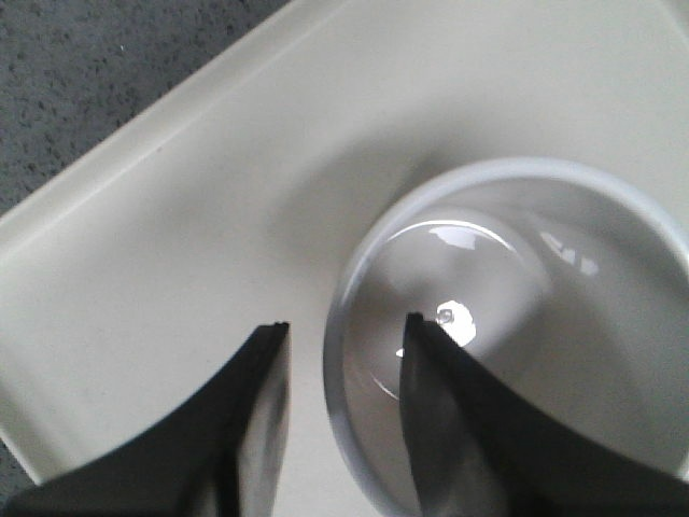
Point (194, 462) and point (55, 309): how much farther off is the second one? Measure in millimetres. Number only.
136
Length of the straight line joining point (194, 462) and point (319, 142)? Measure in millimetres. Number only.
154
So is point (38, 158) further from the camera than 500 mm, would you say? Yes or no?
No
how far apart point (502, 302) and point (431, 21)
Measure in millimetres. Number only.
111
What is the distance between the camera and point (110, 156)? Measure in millimetres. Number only.
195
Where along the depth axis is point (502, 302), counting from the camera? Measure in millimetres. Number only.
202
